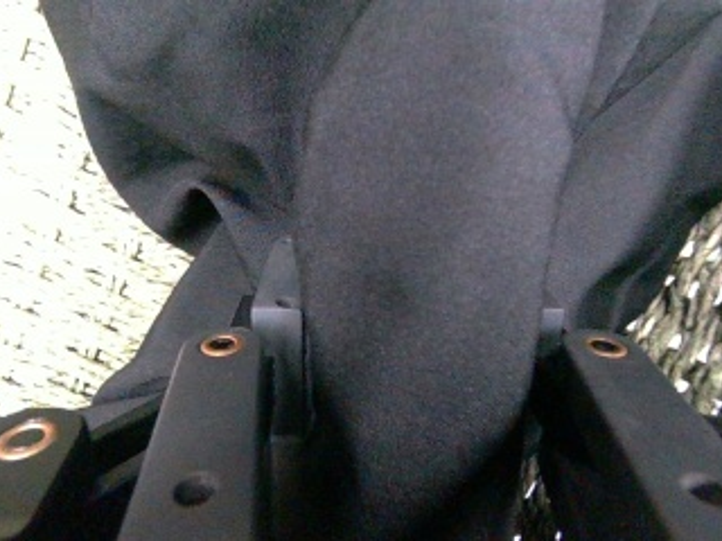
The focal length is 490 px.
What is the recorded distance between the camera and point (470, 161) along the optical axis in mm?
66

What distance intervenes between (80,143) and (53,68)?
0.068 feet

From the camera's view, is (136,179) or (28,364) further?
(28,364)

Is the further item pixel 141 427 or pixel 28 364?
pixel 28 364

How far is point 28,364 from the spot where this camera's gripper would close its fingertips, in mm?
118

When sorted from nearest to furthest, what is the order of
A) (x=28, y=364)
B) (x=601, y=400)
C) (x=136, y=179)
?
1. (x=601, y=400)
2. (x=136, y=179)
3. (x=28, y=364)

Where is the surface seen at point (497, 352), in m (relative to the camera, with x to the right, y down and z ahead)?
(0.019, 0.012, 0.070)

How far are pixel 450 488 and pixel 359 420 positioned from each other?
0.02m

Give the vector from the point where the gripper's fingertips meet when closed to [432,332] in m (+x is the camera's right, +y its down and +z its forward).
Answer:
(0.002, 0.007, -0.042)

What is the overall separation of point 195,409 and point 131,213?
97 mm

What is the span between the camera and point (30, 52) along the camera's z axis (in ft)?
0.43

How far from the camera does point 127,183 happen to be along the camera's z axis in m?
0.12

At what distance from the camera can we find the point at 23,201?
0.454 feet

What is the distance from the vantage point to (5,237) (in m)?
0.14

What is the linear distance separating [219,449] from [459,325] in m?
0.04

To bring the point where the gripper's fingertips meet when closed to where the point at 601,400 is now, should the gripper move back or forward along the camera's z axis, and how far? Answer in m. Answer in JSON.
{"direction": "back", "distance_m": 0.048}

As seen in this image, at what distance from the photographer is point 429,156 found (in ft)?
0.22

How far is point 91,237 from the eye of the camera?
0.14 m

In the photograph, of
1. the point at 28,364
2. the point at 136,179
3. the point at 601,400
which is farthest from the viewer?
the point at 28,364

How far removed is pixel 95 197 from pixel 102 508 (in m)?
0.10

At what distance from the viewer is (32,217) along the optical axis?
139 millimetres

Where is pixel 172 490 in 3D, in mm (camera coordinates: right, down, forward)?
(-19, 22, 49)

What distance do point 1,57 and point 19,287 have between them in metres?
0.07

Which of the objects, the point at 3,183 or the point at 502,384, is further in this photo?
the point at 3,183

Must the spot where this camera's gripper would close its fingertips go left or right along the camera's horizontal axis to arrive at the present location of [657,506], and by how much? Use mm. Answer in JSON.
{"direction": "right", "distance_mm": 21}

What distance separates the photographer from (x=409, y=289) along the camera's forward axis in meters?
0.07

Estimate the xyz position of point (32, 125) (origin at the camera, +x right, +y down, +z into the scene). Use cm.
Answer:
(-9.2, -4.1, 13.5)
